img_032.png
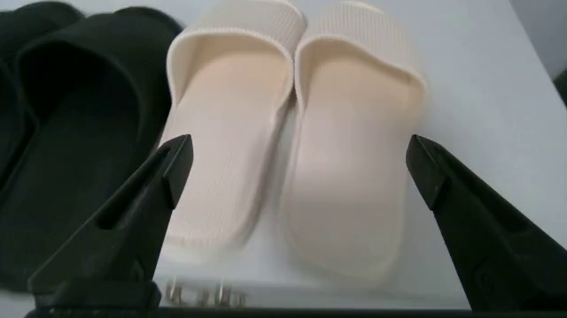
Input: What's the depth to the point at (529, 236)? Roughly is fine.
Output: 76 millimeters or so.
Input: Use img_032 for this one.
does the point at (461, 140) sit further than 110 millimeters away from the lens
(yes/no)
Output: yes
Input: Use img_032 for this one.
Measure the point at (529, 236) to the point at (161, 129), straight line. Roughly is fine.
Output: The distance is about 234 millimeters.
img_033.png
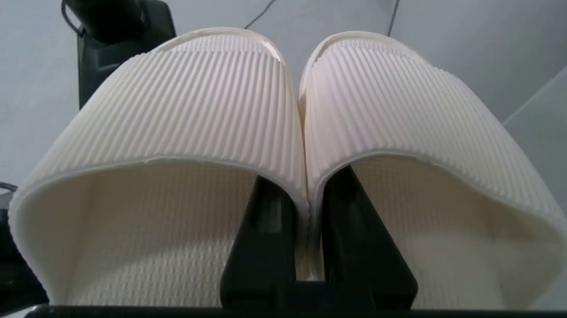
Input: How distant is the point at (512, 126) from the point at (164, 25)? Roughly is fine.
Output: I'd say 481 millimeters.
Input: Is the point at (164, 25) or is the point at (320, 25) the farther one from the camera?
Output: The point at (320, 25), I'd say.
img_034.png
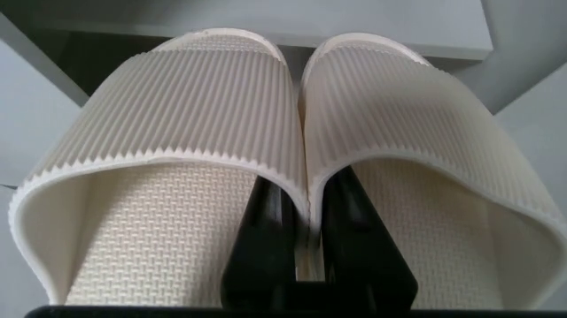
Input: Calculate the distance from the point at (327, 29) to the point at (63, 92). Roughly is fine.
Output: I get 181 millimeters.
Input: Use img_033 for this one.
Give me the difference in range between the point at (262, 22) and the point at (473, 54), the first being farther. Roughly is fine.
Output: Depth difference is 616 millimeters.
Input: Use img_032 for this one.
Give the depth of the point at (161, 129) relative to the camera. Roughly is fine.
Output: 236 millimeters or so.
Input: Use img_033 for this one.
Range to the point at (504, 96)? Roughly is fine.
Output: Somewhere near 349 millimeters.
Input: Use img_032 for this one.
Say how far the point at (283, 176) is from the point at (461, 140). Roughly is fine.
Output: My estimate is 166 millimeters.
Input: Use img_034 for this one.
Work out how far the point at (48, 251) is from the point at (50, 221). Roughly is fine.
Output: Approximately 11 millimeters.
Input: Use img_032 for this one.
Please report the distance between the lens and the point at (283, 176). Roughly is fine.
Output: 234 millimeters, roughly.
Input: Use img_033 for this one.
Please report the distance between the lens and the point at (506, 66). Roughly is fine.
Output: About 334 millimeters from the camera.
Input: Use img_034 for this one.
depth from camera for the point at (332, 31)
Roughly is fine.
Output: I'd say 219 millimeters.
